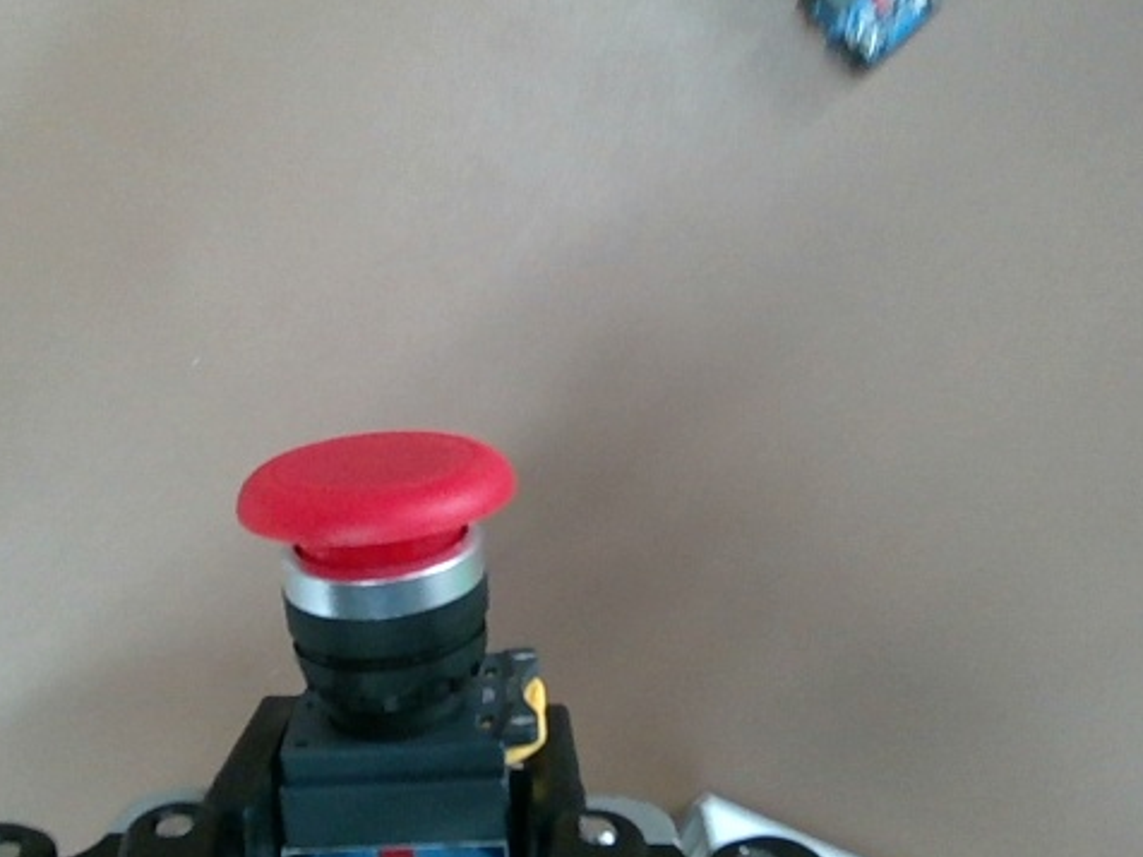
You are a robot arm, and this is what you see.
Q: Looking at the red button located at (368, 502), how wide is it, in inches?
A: 1.4in
